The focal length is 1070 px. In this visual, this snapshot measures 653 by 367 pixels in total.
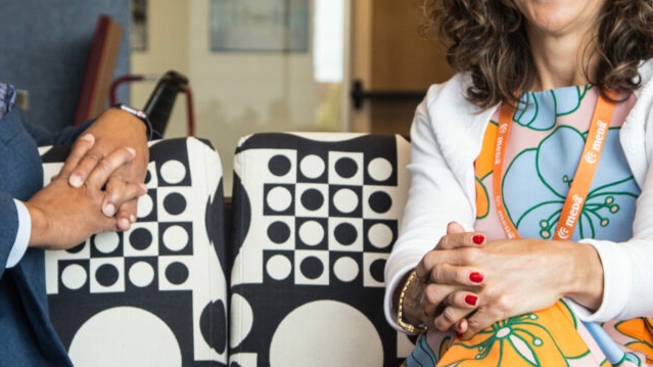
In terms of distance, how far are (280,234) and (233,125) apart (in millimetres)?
5497

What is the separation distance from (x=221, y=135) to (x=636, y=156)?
586 centimetres

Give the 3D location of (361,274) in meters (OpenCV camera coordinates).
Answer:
(0.06, 0.16, 1.86)

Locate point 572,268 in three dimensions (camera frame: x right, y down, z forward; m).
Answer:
(0.30, 0.10, 1.33)

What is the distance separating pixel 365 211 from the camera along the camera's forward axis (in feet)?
6.22

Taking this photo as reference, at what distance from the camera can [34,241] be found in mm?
1621

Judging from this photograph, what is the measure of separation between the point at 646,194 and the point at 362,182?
563 millimetres

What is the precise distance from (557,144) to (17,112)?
97 cm

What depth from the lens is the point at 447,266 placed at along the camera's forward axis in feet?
4.45

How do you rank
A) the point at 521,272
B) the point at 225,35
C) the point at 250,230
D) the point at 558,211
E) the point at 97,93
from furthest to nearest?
the point at 225,35, the point at 97,93, the point at 250,230, the point at 558,211, the point at 521,272

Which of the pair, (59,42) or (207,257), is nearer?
(207,257)

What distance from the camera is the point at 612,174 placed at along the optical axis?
5.20 feet

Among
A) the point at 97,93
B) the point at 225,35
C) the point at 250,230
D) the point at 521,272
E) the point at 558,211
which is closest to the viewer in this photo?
the point at 521,272

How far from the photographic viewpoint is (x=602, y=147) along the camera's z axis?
5.23 ft

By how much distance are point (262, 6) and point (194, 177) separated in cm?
556

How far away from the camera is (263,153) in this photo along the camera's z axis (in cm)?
191

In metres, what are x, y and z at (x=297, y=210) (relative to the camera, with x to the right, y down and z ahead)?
(-0.05, 0.05, 1.89)

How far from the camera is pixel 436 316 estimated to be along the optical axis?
1410 millimetres

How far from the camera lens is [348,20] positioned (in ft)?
24.3

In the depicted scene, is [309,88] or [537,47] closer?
[537,47]

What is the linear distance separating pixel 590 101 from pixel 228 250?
2.24ft

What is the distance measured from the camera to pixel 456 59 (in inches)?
69.5

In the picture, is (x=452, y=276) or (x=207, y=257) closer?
(x=452, y=276)
